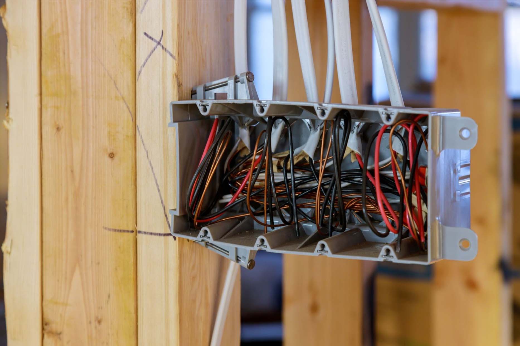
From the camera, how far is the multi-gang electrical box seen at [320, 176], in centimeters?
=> Approximately 49.7 cm
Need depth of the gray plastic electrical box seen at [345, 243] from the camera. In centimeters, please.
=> Approximately 49.4 cm
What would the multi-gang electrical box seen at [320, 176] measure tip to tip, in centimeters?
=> Approximately 20.5 cm
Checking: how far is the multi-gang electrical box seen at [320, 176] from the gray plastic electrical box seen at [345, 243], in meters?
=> Approximately 0.049 m
